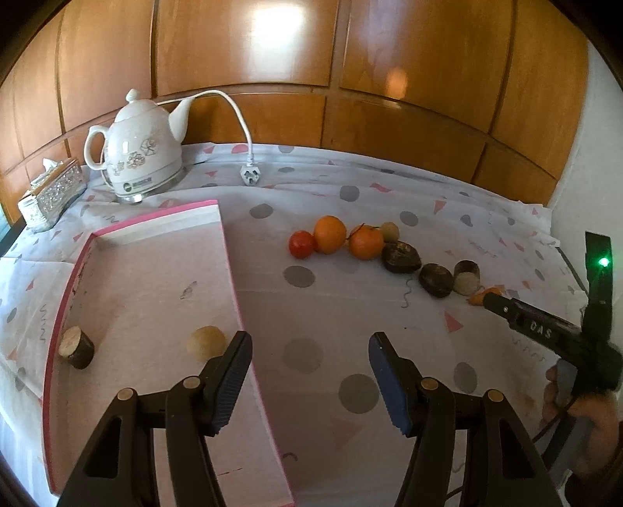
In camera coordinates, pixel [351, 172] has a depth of 15.9 inches.
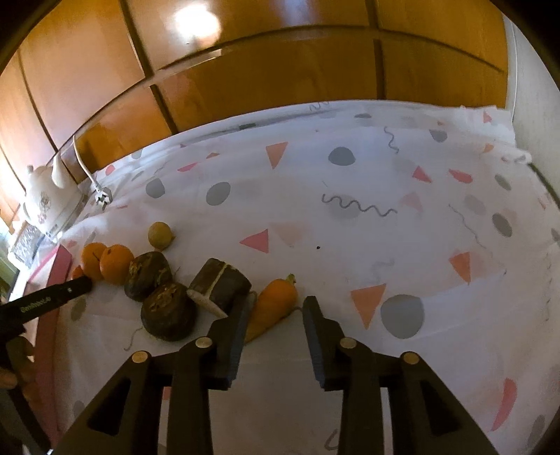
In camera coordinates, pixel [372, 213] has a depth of 6.4 inches.
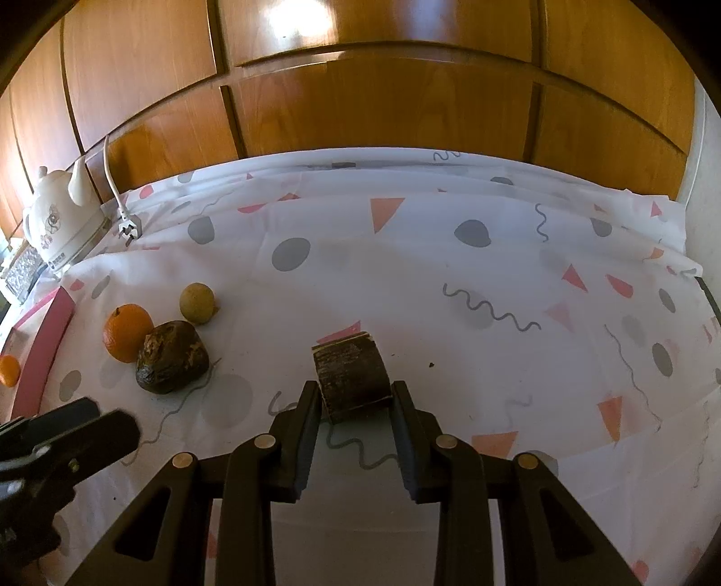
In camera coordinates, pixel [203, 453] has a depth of 4.2 inches.
